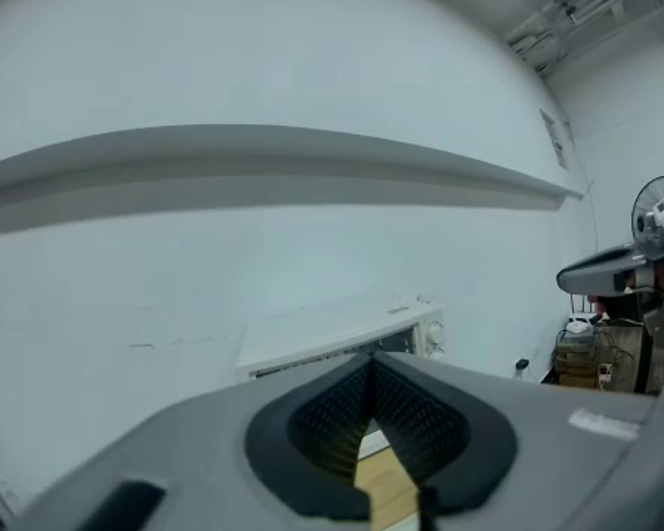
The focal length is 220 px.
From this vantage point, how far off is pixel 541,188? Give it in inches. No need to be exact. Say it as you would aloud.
forty-four inches
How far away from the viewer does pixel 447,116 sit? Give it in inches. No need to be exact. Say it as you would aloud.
twenty-seven inches
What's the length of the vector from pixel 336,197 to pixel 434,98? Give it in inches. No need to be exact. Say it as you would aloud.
twenty-two inches
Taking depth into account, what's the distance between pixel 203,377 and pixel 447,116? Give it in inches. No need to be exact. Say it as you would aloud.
forty-seven inches
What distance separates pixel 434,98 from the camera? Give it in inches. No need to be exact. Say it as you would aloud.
twenty-six inches
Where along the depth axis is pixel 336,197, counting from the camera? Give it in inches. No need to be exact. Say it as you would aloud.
twenty-eight inches
